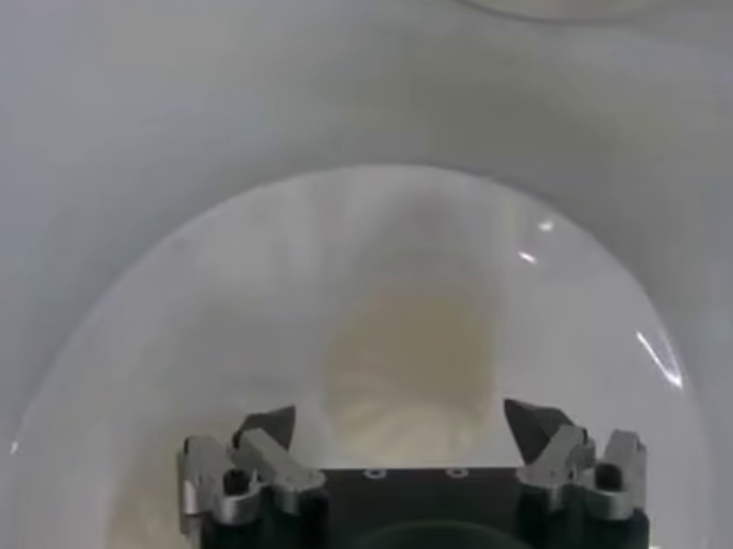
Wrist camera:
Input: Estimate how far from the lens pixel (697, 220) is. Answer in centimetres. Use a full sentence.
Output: The camera sees pixel (697, 220) at a depth of 30.0 centimetres.
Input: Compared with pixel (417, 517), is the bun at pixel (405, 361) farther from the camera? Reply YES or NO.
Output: YES
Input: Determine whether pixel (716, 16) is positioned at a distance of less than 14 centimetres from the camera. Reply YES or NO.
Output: NO
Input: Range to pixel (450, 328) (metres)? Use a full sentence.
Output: Pixel (450, 328) sits 0.263 metres from the camera.
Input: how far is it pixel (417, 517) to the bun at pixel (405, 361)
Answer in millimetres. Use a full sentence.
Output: Going straight from pixel (417, 517) to the bun at pixel (405, 361) covers 120 millimetres.
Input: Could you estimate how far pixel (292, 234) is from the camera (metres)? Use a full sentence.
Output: The estimated depth of pixel (292, 234) from the camera is 0.236 metres.
